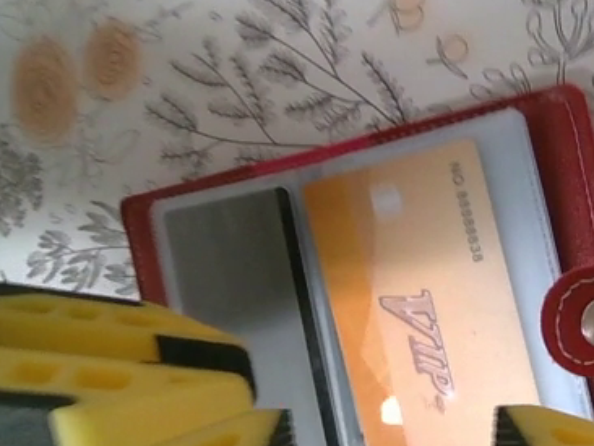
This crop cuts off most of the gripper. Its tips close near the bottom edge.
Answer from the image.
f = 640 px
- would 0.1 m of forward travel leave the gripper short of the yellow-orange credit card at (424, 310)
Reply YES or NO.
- NO
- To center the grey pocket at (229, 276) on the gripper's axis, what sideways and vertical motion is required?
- Left 0.050 m, down 0.035 m
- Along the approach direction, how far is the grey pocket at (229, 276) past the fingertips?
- 0.099 m
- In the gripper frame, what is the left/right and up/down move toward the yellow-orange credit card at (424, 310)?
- Right 0.009 m, down 0.025 m
